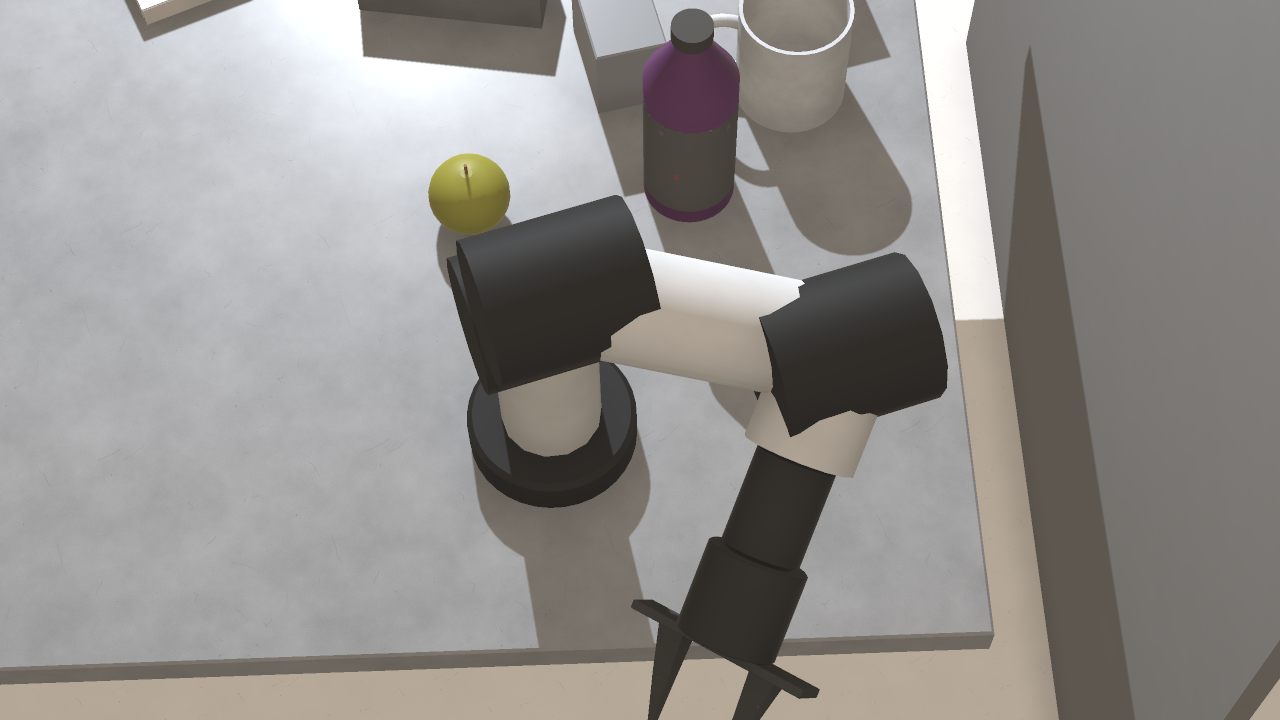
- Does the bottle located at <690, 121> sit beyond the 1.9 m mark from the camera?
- nope
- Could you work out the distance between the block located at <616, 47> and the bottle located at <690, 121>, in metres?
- 0.14 m
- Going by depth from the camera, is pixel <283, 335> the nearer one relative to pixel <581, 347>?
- nope
